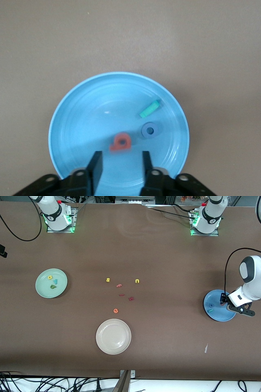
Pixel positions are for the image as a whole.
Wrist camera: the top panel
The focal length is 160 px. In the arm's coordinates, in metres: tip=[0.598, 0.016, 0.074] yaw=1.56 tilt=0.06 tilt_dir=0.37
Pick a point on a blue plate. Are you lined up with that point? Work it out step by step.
Blue plate: at (90, 118)
Going straight down, the gripper lands at: (123, 134)
Error right in the picture ~ -0.049 m
Error up in the picture ~ 0.024 m
Picture right, in the arm's axes = (cos(yaw), sin(yaw)) = (cos(1.56), sin(1.56)) = (0.011, 1.000)
Picture up, in the arm's axes = (-sin(yaw), cos(yaw)) = (-1.000, 0.011)
Move = error right * picture right + error up * picture up = -0.049 * (0.011, 1.000) + 0.024 * (-1.000, 0.011) = (-0.025, -0.049) m
Goal = tip + move = (0.598, 0.016) + (-0.025, -0.049) = (0.573, -0.033) m
Length of the move = sqrt((-0.025)**2 + (-0.049)**2) = 0.055 m
Lined up (within 0.02 m)? 0.055 >= 0.02, so no
